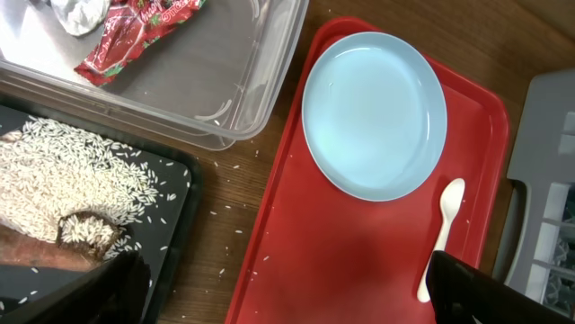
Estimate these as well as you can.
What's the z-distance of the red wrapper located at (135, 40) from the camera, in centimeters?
24.6 centimeters from the camera.
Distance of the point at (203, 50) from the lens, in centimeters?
About 28.1 centimeters.
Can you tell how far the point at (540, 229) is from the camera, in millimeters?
It's roughly 356 millimeters from the lens.
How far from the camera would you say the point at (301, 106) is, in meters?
0.293 meters or so.
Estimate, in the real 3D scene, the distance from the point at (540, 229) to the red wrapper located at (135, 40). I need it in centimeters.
Roughly 49.1 centimeters.
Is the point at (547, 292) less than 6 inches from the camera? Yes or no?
No.
